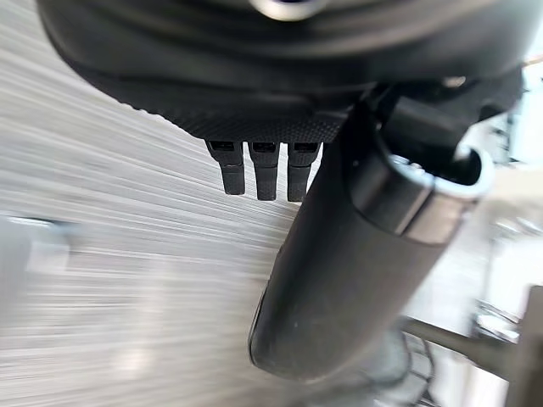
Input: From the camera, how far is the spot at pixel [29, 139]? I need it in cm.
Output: The depth is 45.4cm.
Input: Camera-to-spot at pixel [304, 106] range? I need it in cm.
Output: About 5.2cm from the camera.
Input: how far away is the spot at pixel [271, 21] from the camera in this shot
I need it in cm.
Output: 3.8cm, roughly.
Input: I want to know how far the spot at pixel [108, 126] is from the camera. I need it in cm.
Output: Estimated at 52.9cm.
